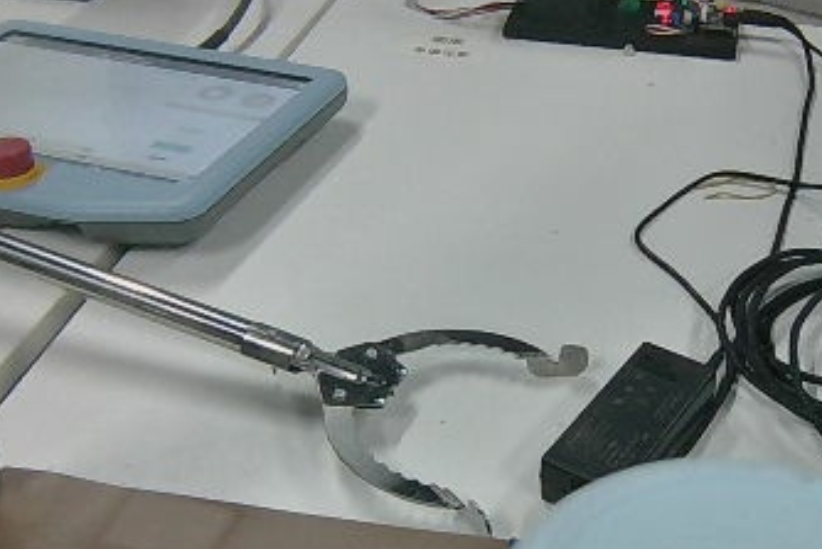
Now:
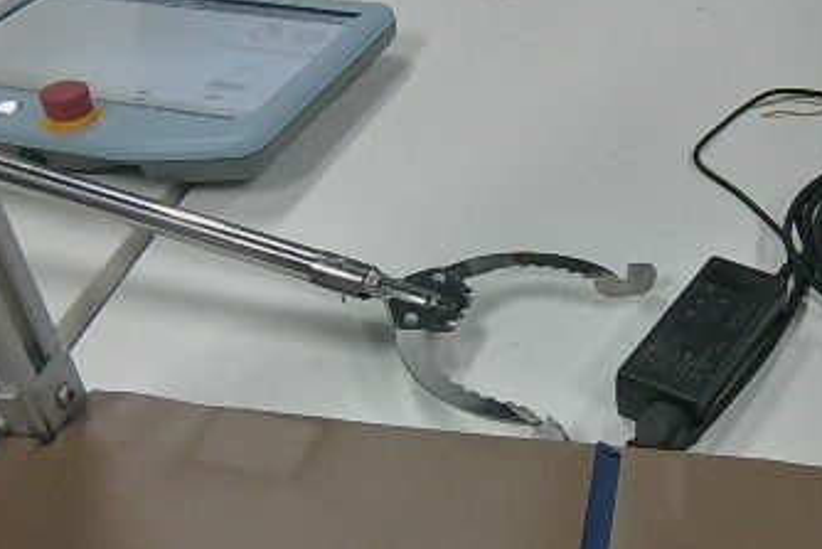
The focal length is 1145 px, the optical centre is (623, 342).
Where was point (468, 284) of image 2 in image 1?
[400, 360]
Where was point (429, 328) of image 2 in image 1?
[357, 405]
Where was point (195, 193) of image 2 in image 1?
[132, 255]
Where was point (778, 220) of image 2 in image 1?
[714, 305]
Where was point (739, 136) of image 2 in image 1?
[680, 217]
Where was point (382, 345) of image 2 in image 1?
[311, 419]
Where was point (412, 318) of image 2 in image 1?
[341, 394]
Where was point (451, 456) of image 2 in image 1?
[363, 548]
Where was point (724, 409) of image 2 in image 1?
hidden
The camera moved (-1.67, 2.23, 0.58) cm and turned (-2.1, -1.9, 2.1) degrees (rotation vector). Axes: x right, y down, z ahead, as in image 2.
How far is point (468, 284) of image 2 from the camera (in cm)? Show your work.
Match in image 1: (400, 360)
Lens distortion: small
With the camera's turn undone = (400, 360) rotated by (2.1, 1.9, -2.1) degrees = (439, 325)
Shift in y = 325 - 284 = 41 px
Pixels from centre = 325 - 342 = -17 px
Depth = (focal length · move down - pixels from centre · move ahead) / shift = (1145 · 2.23 - (-17) · 0.58) / 41 = (2553.35 - (-9.86)) / 41 = 2563.21 / 41 = 62.5 cm
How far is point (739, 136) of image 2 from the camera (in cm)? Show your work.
Match in image 1: (680, 217)
Lens distortion: small
With the camera's turn undone = (680, 217) rotated by (2.1, 1.9, -2.1) degrees = (713, 171)
Shift in y = 171 - 136 = 35 px
Pixels from centre = 171 - 342 = -171 px
Depth = (focal length · move down - pixels from centre · move ahead) / shift = (1145 · 2.23 - (-171) · 0.58) / 35 = (2553.35 - (-99.18)) / 35 = 2652.53 / 35 = 75.8 cm
